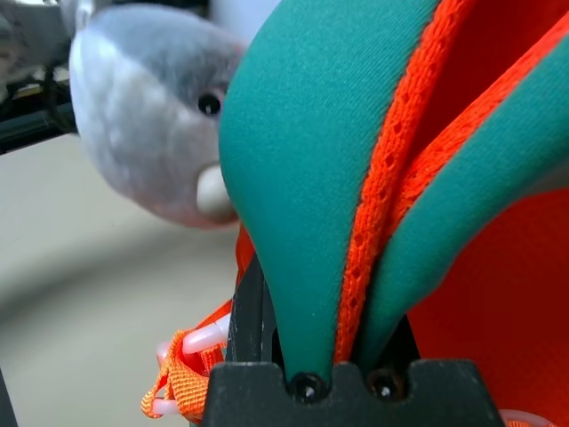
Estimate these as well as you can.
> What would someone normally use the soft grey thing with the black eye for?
Cuddling or playing
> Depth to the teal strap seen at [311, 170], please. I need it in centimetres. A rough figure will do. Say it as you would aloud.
Six centimetres.
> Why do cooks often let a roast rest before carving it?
Resting helps the meat keep more of its juices when it is cut.
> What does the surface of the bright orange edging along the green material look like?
It has a woven, mesh-like texture with rows of tiny holes.
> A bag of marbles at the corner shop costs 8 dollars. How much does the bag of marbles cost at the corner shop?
The bag of marbles costs 8 dollars.
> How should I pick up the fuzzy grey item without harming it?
Squeeze gently around its soft body
